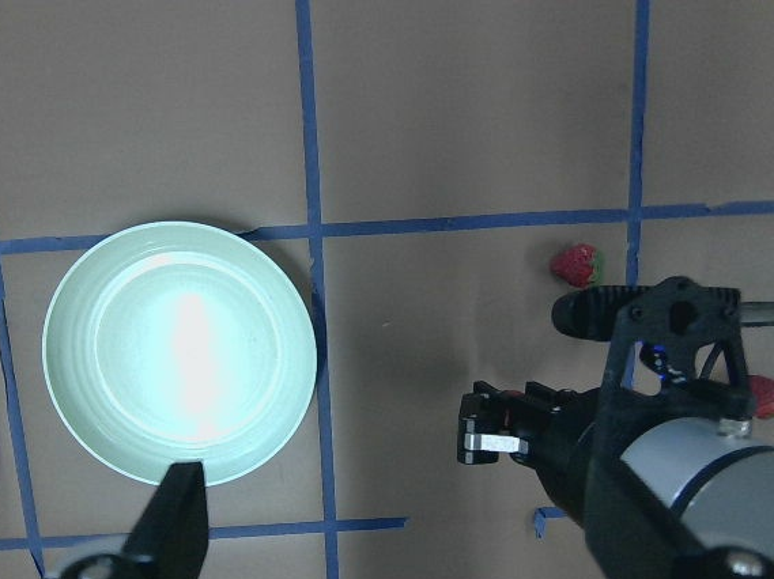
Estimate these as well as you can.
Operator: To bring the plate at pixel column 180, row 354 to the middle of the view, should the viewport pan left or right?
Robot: Left
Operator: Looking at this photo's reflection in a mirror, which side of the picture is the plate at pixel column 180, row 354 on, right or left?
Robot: Right
